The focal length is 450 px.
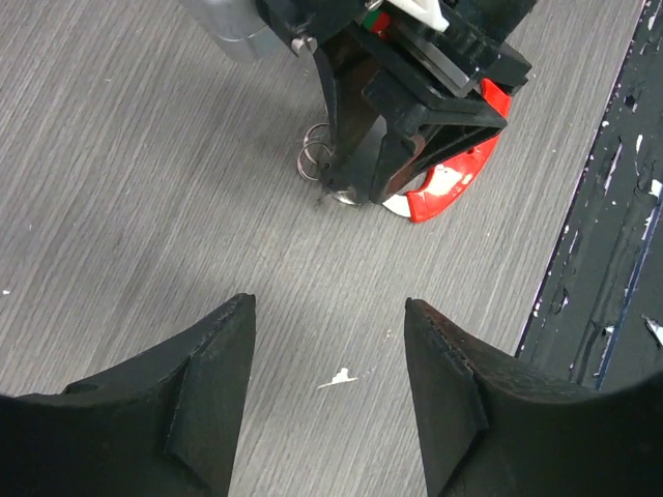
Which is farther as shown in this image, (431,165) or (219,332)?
(431,165)

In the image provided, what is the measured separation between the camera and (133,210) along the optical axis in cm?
25.1

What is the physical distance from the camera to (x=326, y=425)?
0.854 feet

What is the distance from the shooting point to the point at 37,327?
0.238m

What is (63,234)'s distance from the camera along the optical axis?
0.801 feet

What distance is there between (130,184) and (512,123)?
0.793ft

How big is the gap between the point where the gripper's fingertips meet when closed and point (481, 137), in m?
0.125

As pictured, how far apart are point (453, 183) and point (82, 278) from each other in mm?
221

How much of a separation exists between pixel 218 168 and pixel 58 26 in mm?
118

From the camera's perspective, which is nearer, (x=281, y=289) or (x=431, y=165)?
(x=431, y=165)

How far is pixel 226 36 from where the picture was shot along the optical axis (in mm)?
101

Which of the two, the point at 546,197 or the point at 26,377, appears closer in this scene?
the point at 26,377

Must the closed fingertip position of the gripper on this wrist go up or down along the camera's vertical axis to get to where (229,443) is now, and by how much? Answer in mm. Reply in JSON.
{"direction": "down", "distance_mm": 30}

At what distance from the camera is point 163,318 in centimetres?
25.0

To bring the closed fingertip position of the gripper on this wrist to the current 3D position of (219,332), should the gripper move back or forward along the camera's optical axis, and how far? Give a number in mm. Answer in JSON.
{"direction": "back", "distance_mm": 43}

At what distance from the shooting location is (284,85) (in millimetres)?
271

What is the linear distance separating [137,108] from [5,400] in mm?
248

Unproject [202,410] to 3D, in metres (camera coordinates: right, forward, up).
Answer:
(-0.026, 0.089, -0.032)

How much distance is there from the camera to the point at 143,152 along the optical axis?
25.4 cm

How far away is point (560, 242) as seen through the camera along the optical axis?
29.5 centimetres

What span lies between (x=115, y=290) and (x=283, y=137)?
0.129m

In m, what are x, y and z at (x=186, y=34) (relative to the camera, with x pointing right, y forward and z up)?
(-0.085, 0.263, 0.126)

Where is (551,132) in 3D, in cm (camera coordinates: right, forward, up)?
(14.9, 30.0, 7.9)

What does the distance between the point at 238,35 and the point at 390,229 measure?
188 millimetres

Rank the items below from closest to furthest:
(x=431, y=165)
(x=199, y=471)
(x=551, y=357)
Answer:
(x=199, y=471) < (x=431, y=165) < (x=551, y=357)

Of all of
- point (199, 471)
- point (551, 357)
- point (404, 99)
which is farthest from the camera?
point (551, 357)

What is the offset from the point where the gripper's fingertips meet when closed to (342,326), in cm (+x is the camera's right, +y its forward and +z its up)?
(0.8, 11.7, -2.8)
